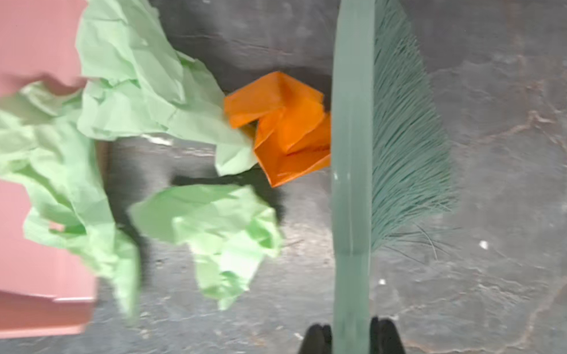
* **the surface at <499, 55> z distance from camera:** 0.17 meters.
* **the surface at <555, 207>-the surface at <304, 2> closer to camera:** The surface at <304, 2>.
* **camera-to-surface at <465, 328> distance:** 0.21 meters.
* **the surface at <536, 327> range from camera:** 0.21 meters.
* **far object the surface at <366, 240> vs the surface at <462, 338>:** The surface at <462, 338>.
